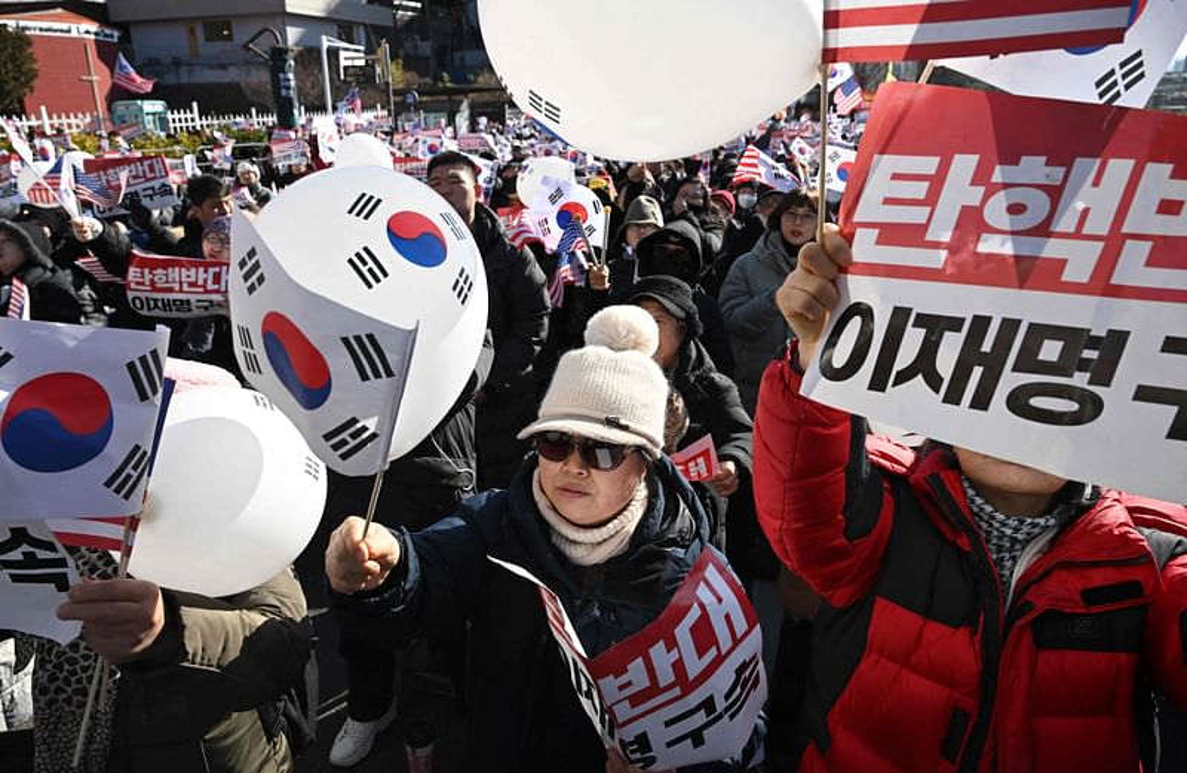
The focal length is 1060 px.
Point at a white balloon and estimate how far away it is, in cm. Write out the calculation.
Position in the image: (405, 285)
Edge pixels: (316, 175), (465, 383)
Apparent size = √((465 − 316)² + (383 − 175)²) = 256 px
Real size ≈ 33.4 cm
Depth = focal length × real size / apparent size = 1060 × 33.4 / 256 = 138.3 cm
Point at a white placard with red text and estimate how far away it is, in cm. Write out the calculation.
Position in the image: (672, 672)
Edge pixels: (571, 678), (761, 666)
Apparent size = √((761 − 571)² + (678 − 666)²) = 190 px
Real size ≈ 20.7 cm
Depth = focal length × real size / apparent size = 1060 × 20.7 / 190 = 115.5 cm
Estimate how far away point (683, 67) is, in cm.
120.7
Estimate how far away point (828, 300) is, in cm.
102.1
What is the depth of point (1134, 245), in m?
0.94
